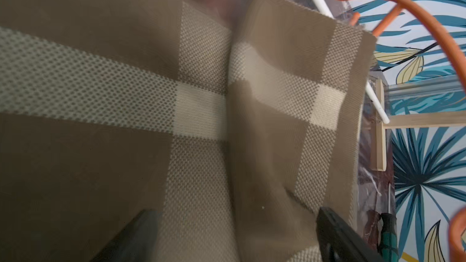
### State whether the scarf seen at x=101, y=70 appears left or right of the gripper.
left

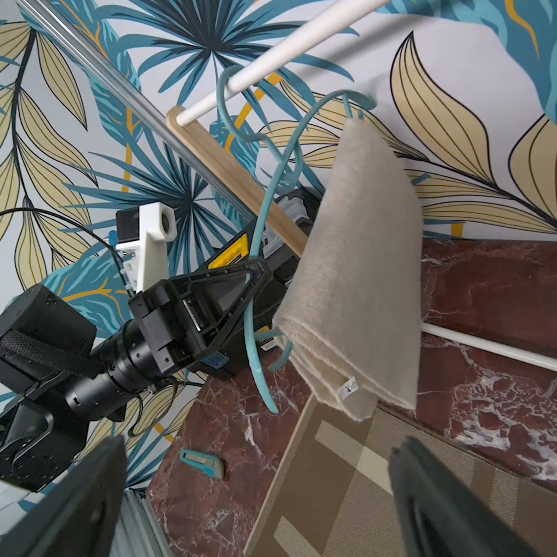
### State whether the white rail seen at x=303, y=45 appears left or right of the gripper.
right

